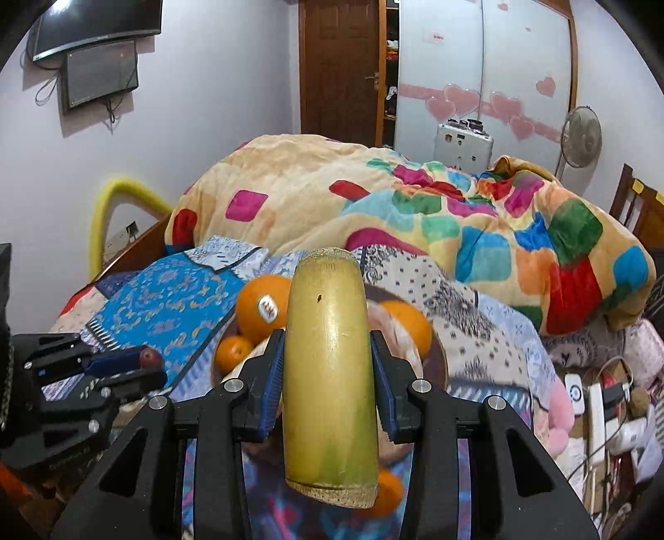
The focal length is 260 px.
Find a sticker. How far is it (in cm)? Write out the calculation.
Pixel: (268, 310)
Edge pixels: (261, 297), (274, 320)
Span in pixels = sqrt((274 - 261)^2 + (320 - 297)^2) = 26 px
True span ≈ 2.0 cm
Distance = focal length * true span / span in pixels = 260 * 2.0 / 26 = 20.0 cm
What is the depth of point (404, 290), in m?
0.333
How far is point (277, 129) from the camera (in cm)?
215.0
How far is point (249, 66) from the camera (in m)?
1.457
